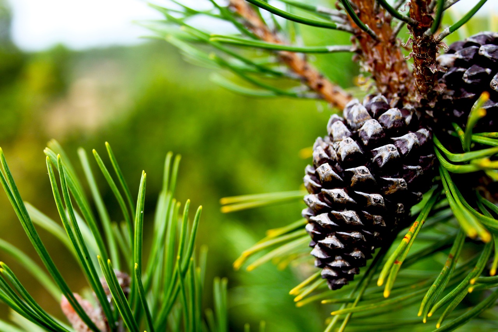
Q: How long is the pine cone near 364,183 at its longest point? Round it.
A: 3 inches
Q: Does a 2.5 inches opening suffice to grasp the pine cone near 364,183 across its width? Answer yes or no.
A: yes
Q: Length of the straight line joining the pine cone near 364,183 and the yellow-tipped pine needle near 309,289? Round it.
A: 2 inches
